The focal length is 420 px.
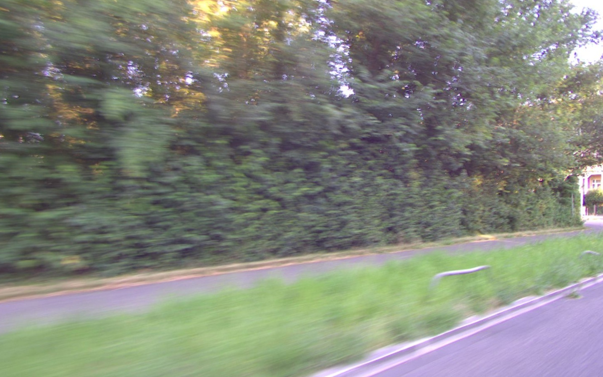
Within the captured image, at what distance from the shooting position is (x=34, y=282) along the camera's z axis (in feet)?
22.7

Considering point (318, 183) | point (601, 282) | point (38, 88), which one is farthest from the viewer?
point (318, 183)

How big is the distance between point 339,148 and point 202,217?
422 centimetres

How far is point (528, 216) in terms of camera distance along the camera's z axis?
19767mm

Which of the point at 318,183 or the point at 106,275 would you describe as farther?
the point at 318,183

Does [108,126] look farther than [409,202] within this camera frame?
No

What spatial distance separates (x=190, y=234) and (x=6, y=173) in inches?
128

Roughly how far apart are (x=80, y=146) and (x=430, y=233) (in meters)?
10.5

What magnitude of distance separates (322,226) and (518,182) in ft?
40.7

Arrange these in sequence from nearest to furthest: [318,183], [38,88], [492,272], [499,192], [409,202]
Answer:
[492,272] < [38,88] < [318,183] < [409,202] < [499,192]

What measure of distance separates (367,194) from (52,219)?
7.79 m

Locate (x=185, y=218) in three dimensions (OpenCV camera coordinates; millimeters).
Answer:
(-2351, 592, 8418)

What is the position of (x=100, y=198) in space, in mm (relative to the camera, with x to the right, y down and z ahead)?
(-3621, 173, 7521)

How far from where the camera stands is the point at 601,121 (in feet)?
76.7

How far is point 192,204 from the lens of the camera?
856 cm

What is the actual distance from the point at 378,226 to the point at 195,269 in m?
5.82

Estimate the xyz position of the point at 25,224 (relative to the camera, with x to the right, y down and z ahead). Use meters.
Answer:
(-4.71, 0.60, 7.09)

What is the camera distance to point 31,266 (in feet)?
26.9

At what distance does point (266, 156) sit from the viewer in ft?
30.5

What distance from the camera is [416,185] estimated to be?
43.0 feet

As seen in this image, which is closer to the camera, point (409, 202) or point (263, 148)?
point (263, 148)

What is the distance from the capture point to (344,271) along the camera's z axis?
26.9 ft

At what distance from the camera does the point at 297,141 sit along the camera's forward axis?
36.7 feet
